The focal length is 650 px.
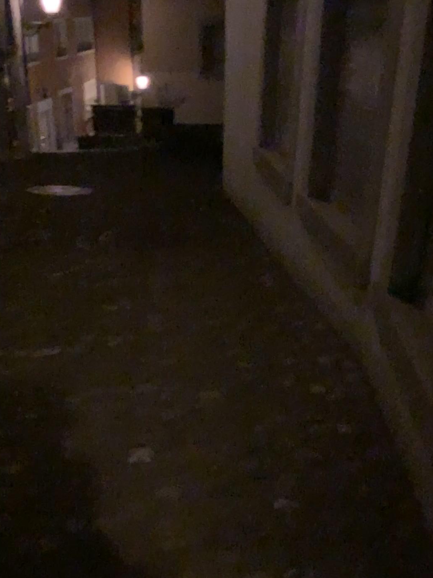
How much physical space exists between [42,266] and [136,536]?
2870 millimetres

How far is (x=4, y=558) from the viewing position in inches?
71.8

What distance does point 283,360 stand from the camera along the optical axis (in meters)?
3.12

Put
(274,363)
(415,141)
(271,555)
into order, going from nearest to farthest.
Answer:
(271,555), (415,141), (274,363)

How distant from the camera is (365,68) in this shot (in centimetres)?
319

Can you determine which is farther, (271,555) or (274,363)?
(274,363)

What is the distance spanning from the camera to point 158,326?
11.6 feet

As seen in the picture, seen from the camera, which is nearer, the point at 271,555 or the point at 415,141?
the point at 271,555

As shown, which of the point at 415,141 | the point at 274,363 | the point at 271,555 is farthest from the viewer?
the point at 274,363

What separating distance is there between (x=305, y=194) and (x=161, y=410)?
1811 mm

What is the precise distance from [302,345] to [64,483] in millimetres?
1507

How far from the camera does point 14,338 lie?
3.31 metres

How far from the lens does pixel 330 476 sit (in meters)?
2.22

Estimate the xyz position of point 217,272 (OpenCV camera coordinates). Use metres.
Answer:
(0.01, -0.11, 4.45)

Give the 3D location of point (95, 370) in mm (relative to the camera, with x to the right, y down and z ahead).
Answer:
(-557, 375, 3004)

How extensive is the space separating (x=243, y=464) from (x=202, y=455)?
16 centimetres

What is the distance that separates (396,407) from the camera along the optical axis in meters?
2.31

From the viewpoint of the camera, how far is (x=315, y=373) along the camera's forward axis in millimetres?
2991

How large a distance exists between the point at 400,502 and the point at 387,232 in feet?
3.31

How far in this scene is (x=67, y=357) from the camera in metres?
3.13

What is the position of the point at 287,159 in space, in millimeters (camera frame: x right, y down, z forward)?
(471, -859, 4420)

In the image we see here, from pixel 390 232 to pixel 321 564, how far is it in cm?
127
